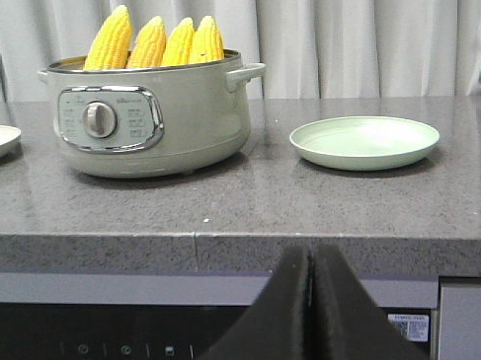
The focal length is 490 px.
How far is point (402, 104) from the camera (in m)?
0.979
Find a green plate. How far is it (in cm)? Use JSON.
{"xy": [364, 142], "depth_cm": 69.3}
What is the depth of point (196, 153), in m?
0.567
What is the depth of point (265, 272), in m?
0.464
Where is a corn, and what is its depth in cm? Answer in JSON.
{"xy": [156, 41], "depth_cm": 68.6}
